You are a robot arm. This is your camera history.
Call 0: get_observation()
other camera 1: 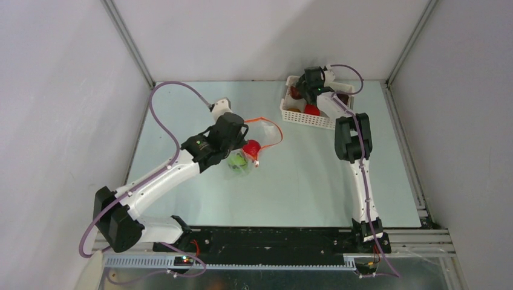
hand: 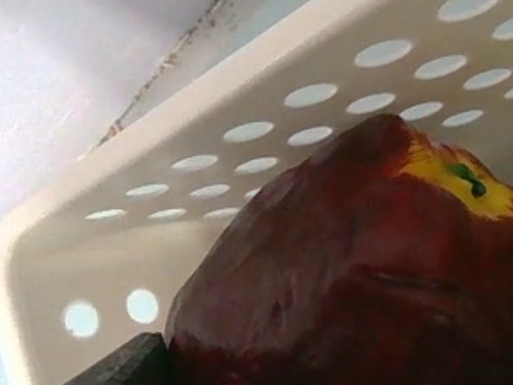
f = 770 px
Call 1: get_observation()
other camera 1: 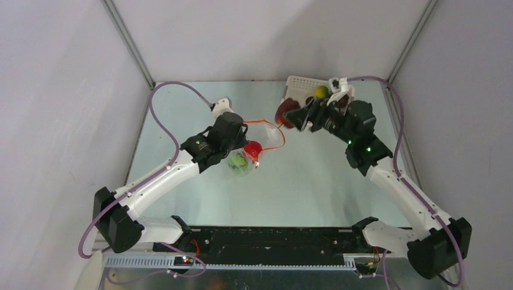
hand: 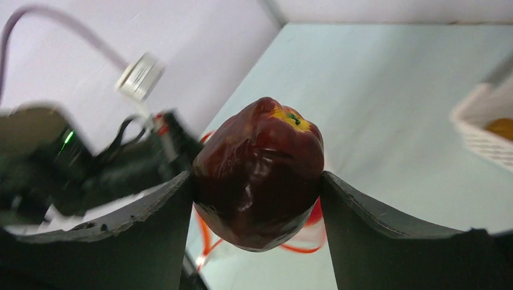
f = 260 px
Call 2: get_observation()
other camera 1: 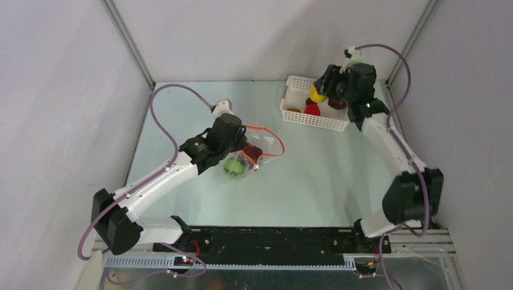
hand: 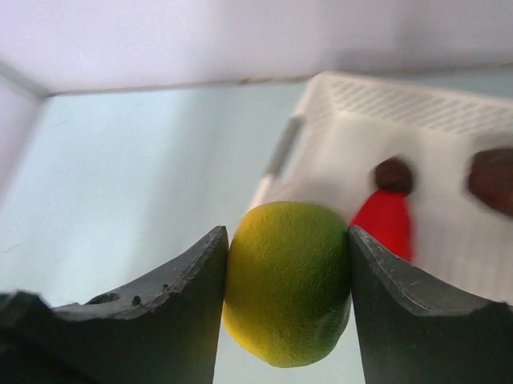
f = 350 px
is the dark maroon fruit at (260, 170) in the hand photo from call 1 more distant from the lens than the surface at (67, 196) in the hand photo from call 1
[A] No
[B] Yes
[A]
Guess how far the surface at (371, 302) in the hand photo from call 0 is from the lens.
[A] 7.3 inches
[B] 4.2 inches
[B]
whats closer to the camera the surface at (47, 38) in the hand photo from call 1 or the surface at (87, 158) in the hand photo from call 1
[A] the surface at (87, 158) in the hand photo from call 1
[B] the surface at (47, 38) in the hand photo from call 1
[A]
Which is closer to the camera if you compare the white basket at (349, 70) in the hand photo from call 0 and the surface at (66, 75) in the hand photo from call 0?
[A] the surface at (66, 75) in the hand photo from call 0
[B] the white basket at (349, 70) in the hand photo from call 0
[B]
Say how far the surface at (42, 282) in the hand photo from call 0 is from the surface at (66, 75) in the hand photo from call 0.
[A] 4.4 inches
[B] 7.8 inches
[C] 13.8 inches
[A]
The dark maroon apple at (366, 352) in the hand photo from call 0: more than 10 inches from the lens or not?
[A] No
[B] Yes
[A]
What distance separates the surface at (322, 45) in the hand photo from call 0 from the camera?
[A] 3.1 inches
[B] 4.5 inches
[B]
